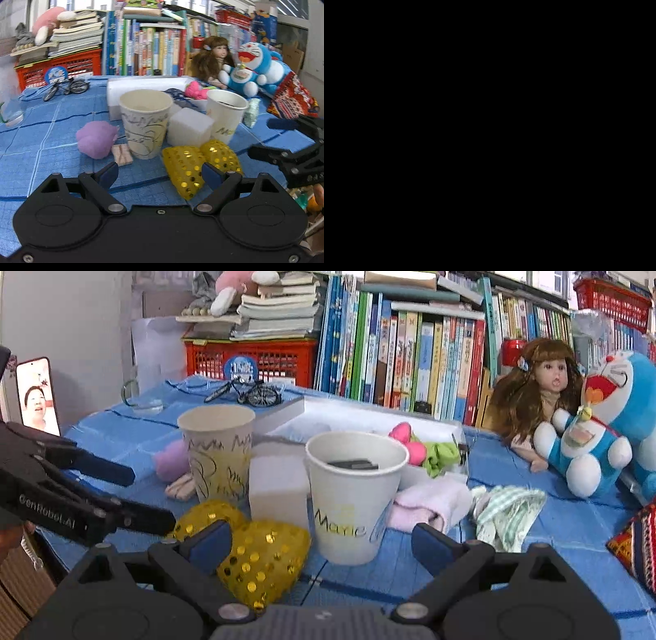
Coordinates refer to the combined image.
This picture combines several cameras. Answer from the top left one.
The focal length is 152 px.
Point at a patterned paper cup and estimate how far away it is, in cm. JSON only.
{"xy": [146, 123], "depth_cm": 18.9}
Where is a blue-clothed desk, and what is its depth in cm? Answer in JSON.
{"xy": [40, 162], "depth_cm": 19.2}
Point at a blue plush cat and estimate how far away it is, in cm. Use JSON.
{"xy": [255, 68], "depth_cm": 46.3}
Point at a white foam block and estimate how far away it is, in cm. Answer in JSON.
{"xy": [189, 127], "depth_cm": 22.0}
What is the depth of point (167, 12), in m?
0.508
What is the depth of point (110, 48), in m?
0.507
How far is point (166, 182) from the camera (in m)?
0.197
